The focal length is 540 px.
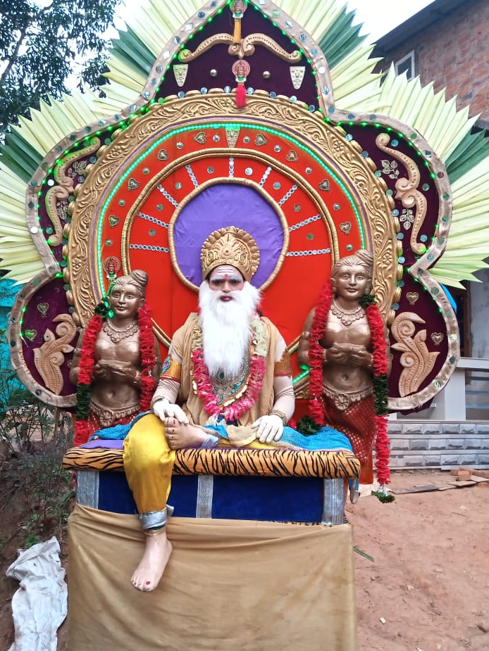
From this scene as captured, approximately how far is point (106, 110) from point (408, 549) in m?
4.04

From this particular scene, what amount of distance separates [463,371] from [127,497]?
5481 millimetres

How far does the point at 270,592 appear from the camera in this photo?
234cm

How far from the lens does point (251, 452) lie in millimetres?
2378

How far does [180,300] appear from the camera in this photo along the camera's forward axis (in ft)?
10.5

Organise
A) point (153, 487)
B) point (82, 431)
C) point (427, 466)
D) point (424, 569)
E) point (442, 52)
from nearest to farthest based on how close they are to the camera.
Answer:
point (153, 487) → point (82, 431) → point (424, 569) → point (427, 466) → point (442, 52)

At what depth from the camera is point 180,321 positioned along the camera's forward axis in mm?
3207

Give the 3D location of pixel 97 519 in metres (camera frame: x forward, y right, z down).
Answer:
(2.44, -0.66, 0.87)

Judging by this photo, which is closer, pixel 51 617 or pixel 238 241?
pixel 238 241

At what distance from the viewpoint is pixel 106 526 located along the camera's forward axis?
2.43m

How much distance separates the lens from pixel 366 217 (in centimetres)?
311

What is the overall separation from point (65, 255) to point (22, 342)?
0.55 m

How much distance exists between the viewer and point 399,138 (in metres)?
3.05

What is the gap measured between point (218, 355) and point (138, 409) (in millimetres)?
613

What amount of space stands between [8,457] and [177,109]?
3683 mm

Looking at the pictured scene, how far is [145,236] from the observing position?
10.6 ft

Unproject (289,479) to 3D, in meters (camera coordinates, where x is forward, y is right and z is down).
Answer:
(2.40, 0.20, 0.69)

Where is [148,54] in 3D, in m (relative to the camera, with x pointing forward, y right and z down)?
(3.11, -0.55, -1.56)

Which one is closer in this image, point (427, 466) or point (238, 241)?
point (238, 241)

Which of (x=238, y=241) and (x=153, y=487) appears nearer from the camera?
(x=153, y=487)

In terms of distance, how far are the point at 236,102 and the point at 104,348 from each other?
5.26ft

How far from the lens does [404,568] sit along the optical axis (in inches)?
168

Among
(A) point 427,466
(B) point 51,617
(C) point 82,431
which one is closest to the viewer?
(C) point 82,431
